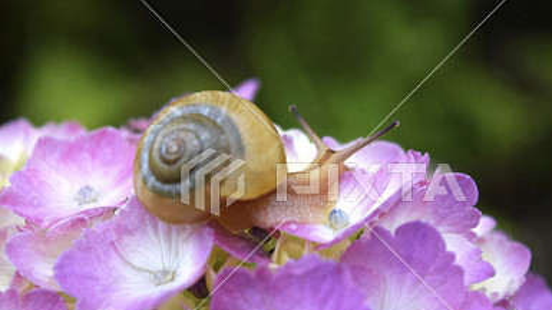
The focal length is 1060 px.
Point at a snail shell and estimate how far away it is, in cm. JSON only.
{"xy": [200, 149], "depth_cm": 14.6}
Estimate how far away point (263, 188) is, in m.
0.154
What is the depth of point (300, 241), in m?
0.148
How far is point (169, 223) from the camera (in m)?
0.149
